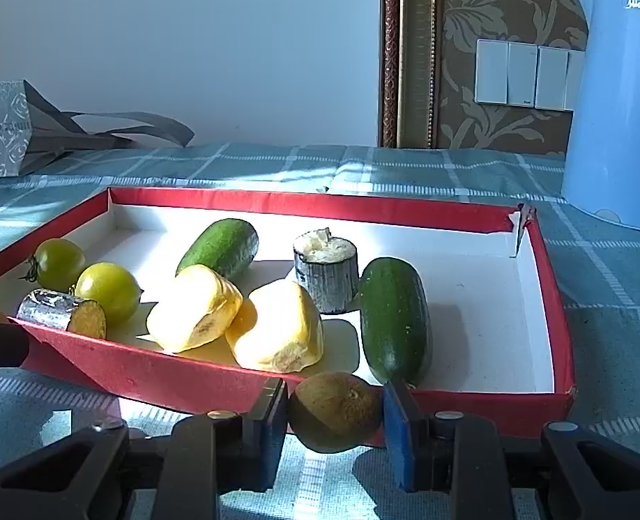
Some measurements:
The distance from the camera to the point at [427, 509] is 0.16 m.
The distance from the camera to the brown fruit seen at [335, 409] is 0.14 m.
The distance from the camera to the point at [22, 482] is 0.07 m.
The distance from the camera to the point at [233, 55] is 0.73 m.
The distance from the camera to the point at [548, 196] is 0.47 m.
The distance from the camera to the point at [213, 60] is 0.74 m.
